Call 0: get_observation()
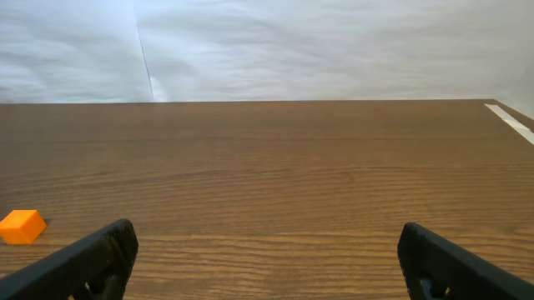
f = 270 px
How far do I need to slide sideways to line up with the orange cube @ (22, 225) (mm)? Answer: 265 mm left.
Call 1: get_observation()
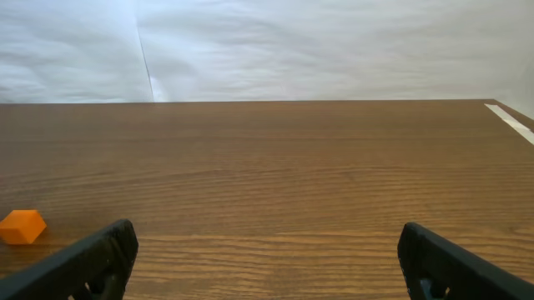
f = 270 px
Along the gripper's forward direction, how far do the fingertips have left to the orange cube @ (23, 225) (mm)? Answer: Approx. 142 mm.
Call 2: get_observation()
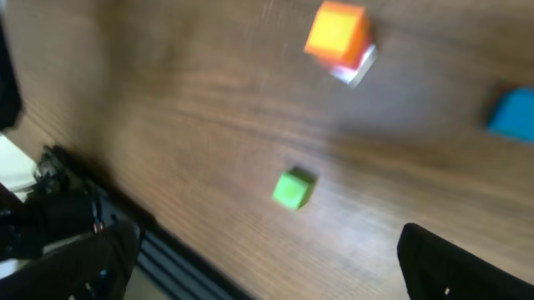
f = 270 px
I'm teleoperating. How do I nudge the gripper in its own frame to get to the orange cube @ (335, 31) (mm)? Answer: 42 mm right, 60 mm up, 117 mm forward.
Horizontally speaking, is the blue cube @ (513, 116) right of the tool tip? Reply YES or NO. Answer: YES.
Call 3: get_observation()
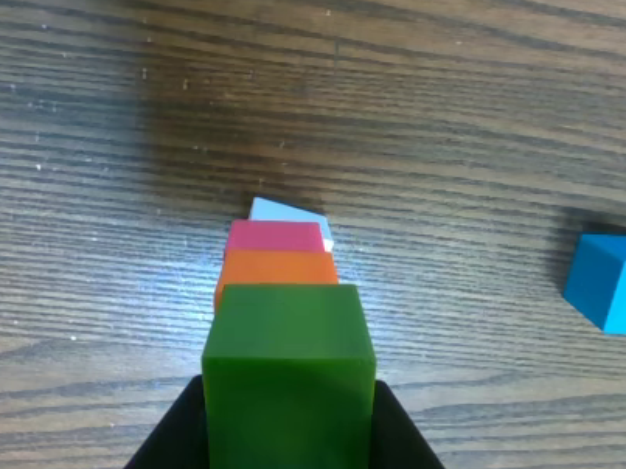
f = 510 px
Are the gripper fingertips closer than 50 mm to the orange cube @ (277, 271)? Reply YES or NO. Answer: YES.
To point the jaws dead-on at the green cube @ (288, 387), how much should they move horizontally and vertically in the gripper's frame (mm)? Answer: 1 mm right, 20 mm up.
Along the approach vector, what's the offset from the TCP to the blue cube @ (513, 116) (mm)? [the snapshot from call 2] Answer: Approx. 87 mm.
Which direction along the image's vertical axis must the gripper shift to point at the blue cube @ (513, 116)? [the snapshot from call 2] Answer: Up.
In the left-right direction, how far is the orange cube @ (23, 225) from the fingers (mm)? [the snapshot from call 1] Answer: 264 mm left.
